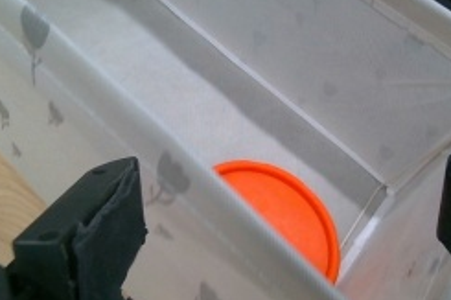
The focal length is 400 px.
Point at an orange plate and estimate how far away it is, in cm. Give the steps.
Location: (271, 190)
Edges: (241, 161), (340, 254)
Size in the image = √((340 - 241)² + (254 - 161)²) = 136 px
Real size ≈ 11.7 cm
Depth = focal length × real size / size in the image = 400 × 11.7 / 136 = 34.4 cm
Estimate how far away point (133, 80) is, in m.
0.43
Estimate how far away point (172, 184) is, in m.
0.17
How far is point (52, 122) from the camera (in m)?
0.21
